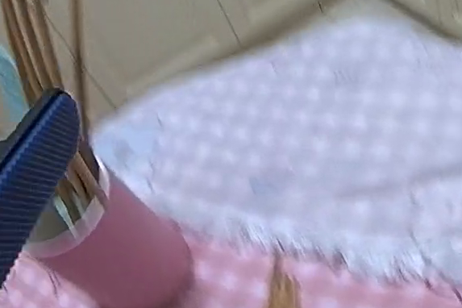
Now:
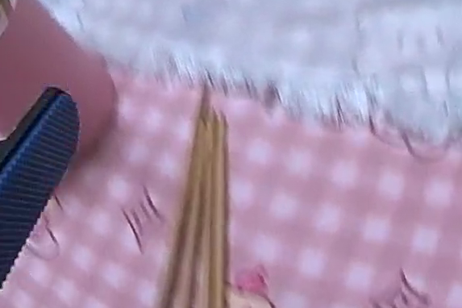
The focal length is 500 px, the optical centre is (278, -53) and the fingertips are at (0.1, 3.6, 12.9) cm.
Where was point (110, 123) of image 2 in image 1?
[188, 283]
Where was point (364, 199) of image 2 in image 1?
out of view
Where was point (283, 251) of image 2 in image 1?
out of view
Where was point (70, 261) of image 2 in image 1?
out of view
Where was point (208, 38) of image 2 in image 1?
[276, 209]
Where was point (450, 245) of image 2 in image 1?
out of view
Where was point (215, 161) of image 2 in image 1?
out of view
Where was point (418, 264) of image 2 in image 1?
out of view
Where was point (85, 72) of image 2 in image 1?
[160, 235]
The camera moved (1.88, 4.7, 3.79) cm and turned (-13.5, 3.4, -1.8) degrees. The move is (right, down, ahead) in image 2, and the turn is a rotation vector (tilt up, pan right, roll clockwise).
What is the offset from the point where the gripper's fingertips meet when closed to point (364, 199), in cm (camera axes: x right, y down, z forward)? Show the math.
In image 1: out of view, so can't triangulate
Depth by eye ≈ 21.8 cm
Right of the camera ≈ 4.1 cm
Down from the camera ≈ 12.2 cm
From the fingertips = (right, down, depth) - fingertips = (4.1, 12.2, 21.8) - (0.1, 3.6, 12.9) = (4.0, 8.6, 8.9) cm
Between the fingers? no
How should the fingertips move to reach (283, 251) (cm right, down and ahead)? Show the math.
In image 1: out of view, so can't triangulate
Depth by eye ≈ 20.9 cm
Right of the camera ≈ 0.2 cm
Down from the camera ≈ 14.7 cm
From the fingertips = (right, down, depth) - fingertips = (0.2, 14.7, 20.9) - (0.1, 3.6, 12.9) = (0.1, 11.1, 8.0) cm
Between the fingers? no
